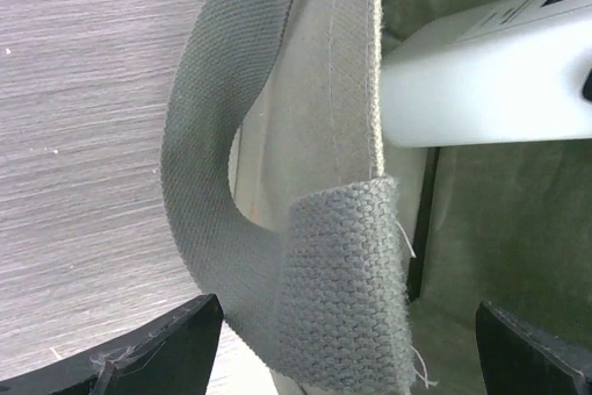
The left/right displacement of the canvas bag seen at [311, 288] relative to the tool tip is 0.006 m left.
